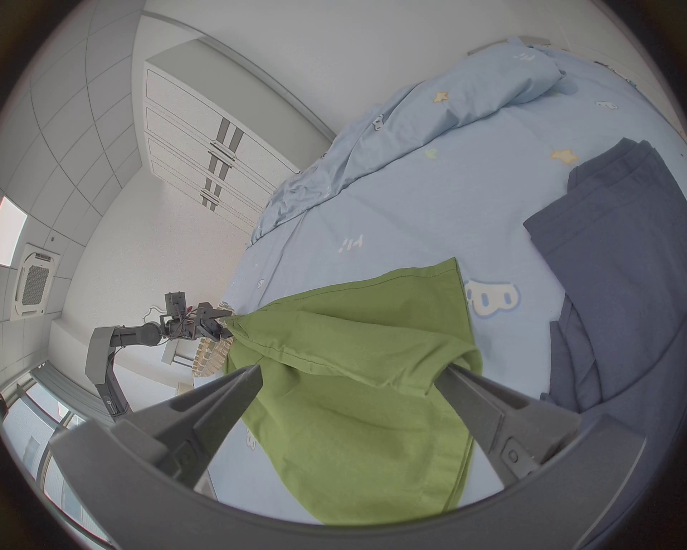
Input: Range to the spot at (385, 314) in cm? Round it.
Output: 19
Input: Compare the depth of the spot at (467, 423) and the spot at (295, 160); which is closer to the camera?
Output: spot at (467, 423)
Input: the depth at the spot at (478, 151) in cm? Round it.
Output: 21
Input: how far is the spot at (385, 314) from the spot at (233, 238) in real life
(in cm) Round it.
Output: 262
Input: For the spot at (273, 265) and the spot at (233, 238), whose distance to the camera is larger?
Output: spot at (233, 238)
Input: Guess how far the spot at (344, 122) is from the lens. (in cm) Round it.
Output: 118
